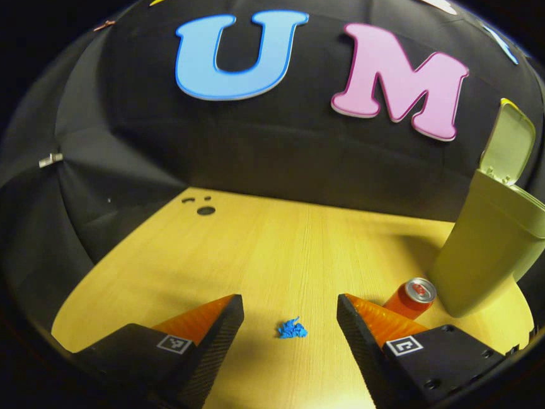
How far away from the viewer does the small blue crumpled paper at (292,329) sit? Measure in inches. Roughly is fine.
9 in

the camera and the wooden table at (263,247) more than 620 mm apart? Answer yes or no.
no

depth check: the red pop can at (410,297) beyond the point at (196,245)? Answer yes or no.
no

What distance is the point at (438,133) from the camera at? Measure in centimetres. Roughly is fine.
36 cm

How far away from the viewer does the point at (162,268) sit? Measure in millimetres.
323 mm

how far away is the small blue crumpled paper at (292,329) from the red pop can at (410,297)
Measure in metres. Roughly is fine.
0.17 m

